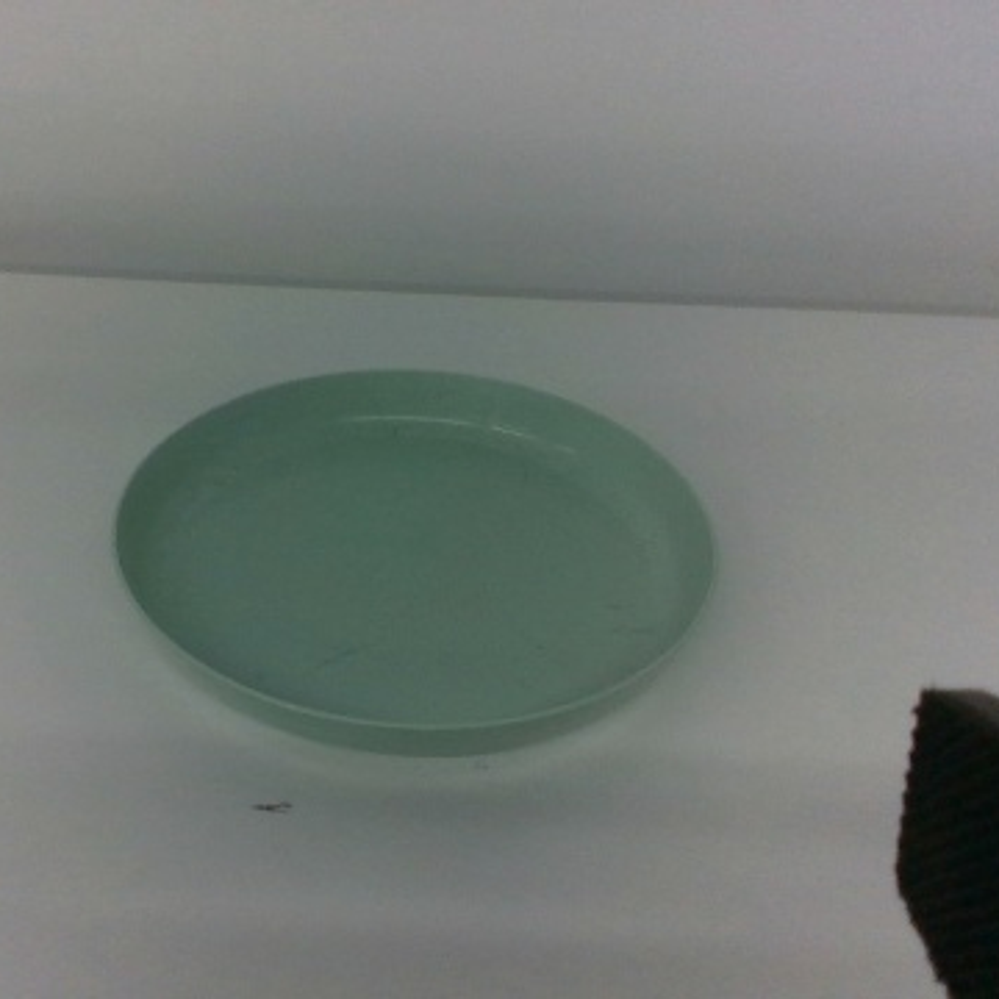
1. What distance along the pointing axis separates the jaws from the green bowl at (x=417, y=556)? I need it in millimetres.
283 mm.
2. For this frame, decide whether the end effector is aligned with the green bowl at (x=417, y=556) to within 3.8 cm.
No.
